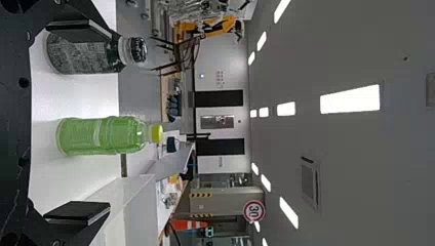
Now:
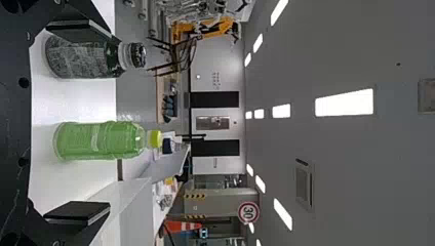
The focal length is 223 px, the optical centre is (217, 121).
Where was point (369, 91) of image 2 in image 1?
[375, 87]
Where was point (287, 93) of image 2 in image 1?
[290, 91]
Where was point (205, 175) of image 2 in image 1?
[210, 174]
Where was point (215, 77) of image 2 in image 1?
[219, 76]
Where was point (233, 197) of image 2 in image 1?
[238, 196]
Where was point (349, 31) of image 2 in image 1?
[354, 26]
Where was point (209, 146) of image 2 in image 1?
[214, 145]
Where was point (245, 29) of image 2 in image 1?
[249, 27]
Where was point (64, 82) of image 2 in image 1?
[65, 78]
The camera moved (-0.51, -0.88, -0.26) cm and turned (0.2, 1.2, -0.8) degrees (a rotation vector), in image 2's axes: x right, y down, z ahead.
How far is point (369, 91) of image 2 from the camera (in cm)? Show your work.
Same point in image 1: (375, 87)
Lens distortion: small
Corrected for the turn = (375, 87) rotated by (-0.2, -1.2, 0.8) degrees = (368, 90)
Disparity in x = 368 − 369 = -1 px, too small to triangulate
Estimated depth ≈ 205.5 cm
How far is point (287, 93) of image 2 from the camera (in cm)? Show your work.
Same point in image 1: (290, 91)
Lens distortion: small
Corrected for the turn = (290, 91) rotated by (-0.2, -1.2, 0.8) degrees = (285, 93)
Disparity in x = 285 − 287 = -2 px, too small to triangulate
Estimated depth ≈ 417.6 cm
